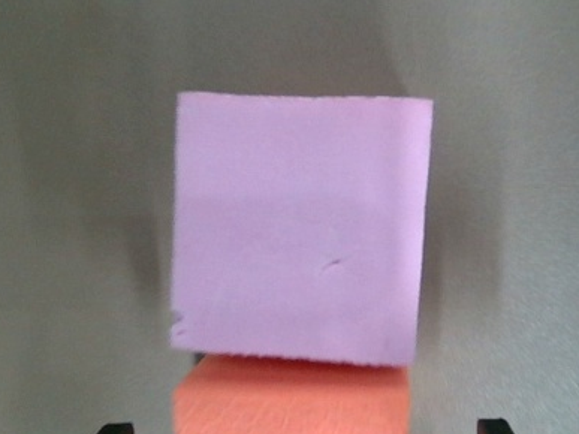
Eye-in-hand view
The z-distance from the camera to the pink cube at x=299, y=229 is 5.3 inches.
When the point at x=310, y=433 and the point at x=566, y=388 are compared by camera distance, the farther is the point at x=566, y=388.
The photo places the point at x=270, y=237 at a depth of 5.4 inches.
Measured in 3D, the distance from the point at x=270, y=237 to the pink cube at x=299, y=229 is 0.3 inches.
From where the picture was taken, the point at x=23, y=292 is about 8.6 inches away.
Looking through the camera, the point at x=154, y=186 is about 8.0 inches away.
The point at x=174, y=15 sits 7.7 inches from the camera.
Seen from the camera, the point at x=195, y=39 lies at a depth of 7.7 inches.
